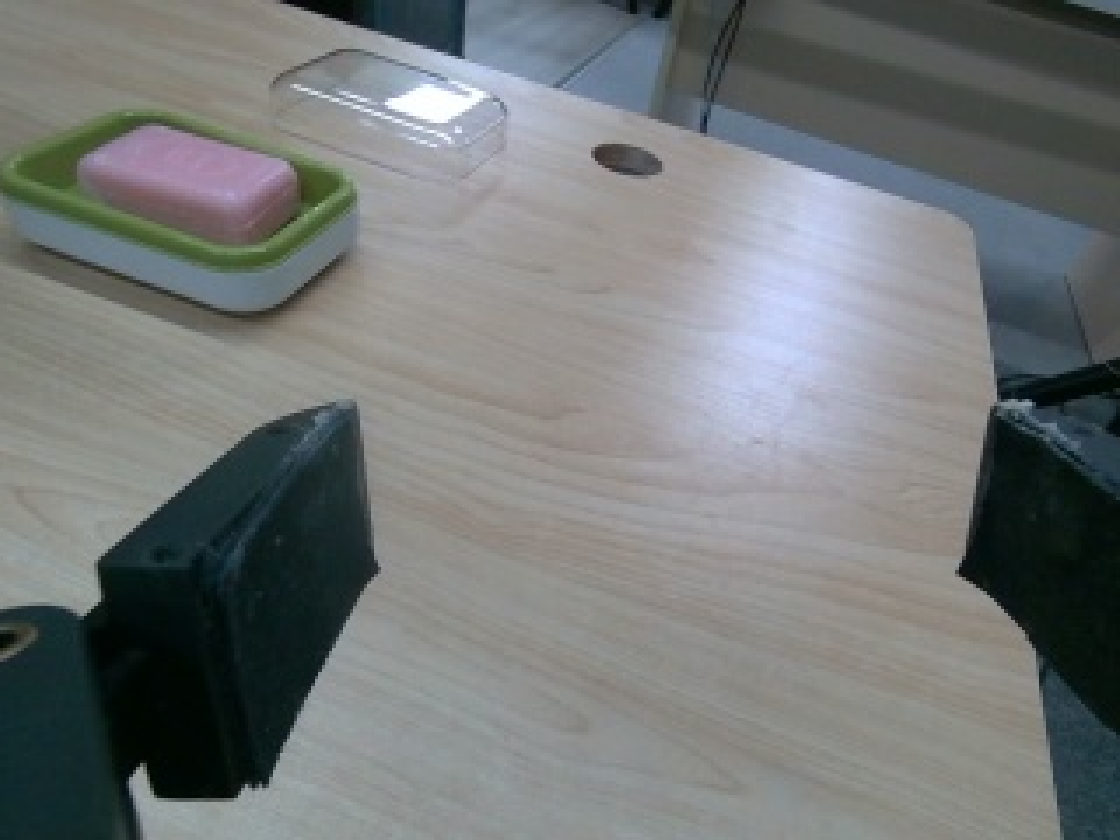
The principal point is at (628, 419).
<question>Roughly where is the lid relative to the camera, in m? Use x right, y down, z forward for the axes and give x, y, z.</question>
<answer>-0.154, -0.185, 0.449</answer>
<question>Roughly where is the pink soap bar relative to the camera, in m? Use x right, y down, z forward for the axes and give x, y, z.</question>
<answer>-0.178, -0.099, 0.323</answer>
